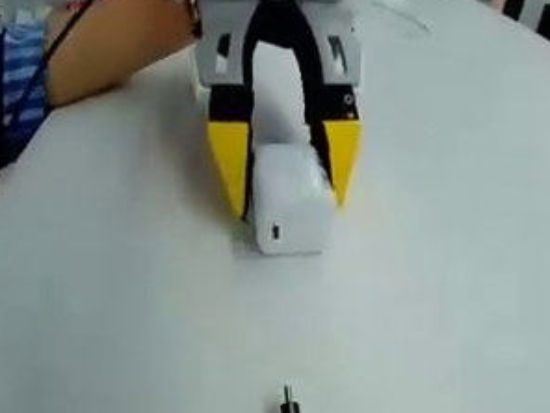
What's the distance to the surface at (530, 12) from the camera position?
Approximately 2573 mm
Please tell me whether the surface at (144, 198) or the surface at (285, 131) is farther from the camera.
The surface at (285, 131)
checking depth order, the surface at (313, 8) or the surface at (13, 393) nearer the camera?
The surface at (13, 393)
